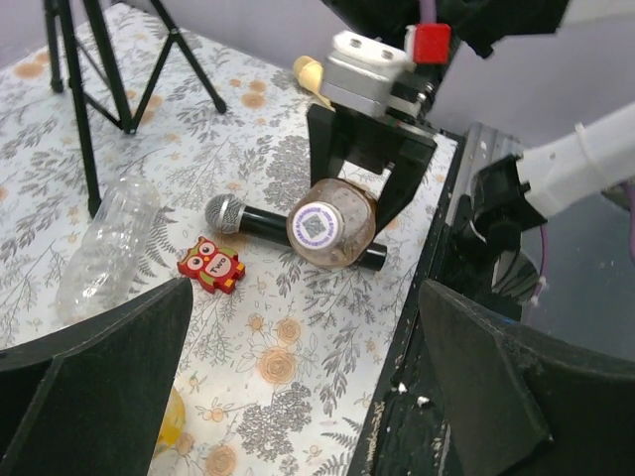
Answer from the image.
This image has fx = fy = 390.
- If this image were projected onto a thin screen and watched from behind the screen, would the owl block located at (214, 267) appear to the left or right of the bottle located at (95, 282)? Format: JSON
- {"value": "left"}
- To bring the owl block located at (214, 267) into the middle of the view after focusing on the cap located at (316, 223), should I tell the operator to pan right or left? Format: JSON
- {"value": "left"}
- From the camera's view, if a tape measure were pulled out from the microphone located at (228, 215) to reach the gripper, which way would it extend, right or left? Format: JSON
- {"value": "right"}
- In the camera's view, should the gripper head left or right to get from the bottle located at (95, 282) to the microphone? Format: JSON
- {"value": "right"}
